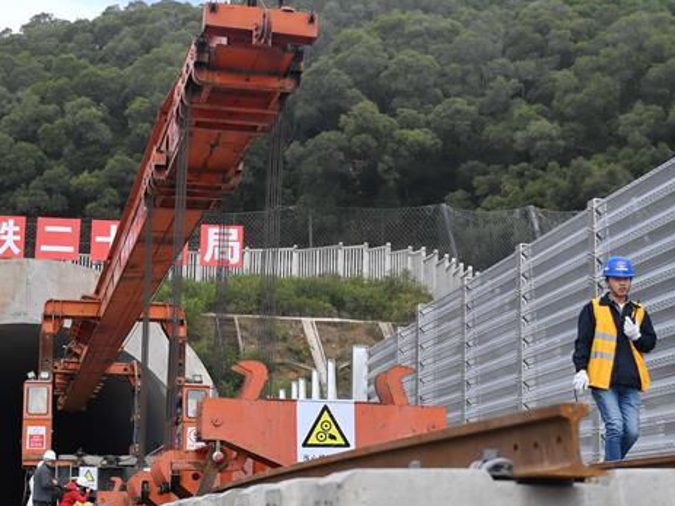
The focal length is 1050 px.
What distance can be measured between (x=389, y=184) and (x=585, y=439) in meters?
40.4

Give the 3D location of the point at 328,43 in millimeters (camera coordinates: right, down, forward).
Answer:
(-472, -10796, 55042)

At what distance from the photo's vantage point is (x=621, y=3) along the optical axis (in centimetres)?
5518

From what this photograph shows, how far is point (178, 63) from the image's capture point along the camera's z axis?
52.2 meters

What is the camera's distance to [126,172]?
47.9 m

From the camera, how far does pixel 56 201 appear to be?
160 feet

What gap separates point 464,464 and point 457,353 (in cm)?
970

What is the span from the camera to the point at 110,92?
52.0 meters

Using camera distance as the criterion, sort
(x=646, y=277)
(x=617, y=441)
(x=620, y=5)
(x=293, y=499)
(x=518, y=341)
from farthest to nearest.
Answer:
(x=620, y=5), (x=518, y=341), (x=646, y=277), (x=617, y=441), (x=293, y=499)

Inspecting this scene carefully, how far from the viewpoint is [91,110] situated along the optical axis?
50362 millimetres

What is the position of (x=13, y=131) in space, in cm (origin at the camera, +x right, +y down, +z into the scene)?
(-1585, -591, 5143)

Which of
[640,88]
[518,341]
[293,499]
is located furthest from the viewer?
[640,88]

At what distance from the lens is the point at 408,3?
60054 millimetres

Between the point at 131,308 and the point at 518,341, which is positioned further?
the point at 131,308

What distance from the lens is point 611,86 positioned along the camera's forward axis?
152 ft

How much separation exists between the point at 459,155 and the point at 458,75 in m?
4.21

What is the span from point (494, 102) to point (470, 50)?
3648mm

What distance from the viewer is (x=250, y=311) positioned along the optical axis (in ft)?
112

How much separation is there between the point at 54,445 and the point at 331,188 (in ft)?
78.1

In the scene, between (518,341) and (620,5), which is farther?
(620,5)

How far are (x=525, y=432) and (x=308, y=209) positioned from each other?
3773 centimetres

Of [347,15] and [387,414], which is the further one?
[347,15]

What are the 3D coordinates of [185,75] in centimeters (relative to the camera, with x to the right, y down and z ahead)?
(-144, -169, 1008)
